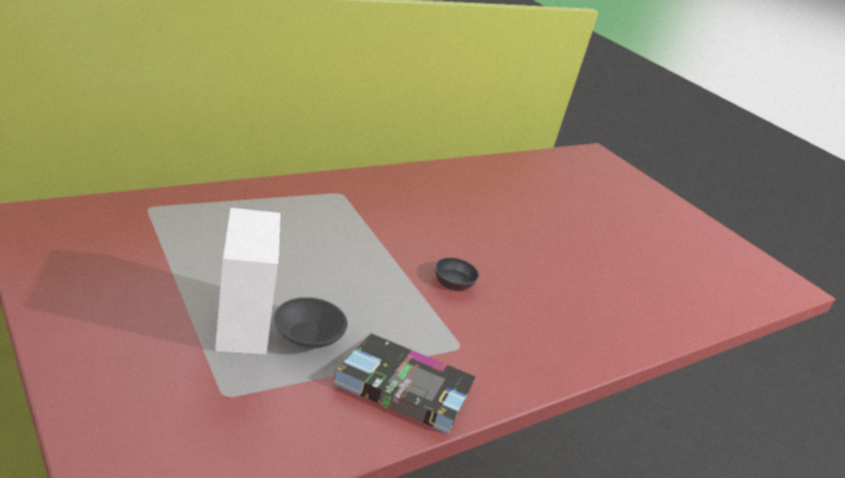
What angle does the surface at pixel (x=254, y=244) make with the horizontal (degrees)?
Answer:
0 degrees
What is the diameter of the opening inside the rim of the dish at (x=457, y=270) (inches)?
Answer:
2.4 inches
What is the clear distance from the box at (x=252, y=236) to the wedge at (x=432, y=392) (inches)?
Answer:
3.4 inches
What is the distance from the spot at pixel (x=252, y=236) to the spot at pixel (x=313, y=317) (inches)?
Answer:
5.8 inches
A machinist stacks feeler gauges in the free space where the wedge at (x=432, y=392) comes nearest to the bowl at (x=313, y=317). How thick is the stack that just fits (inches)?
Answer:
0.9 inches
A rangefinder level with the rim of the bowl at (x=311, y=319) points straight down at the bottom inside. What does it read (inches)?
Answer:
0.8 inches
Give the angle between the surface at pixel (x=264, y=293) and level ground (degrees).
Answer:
90 degrees
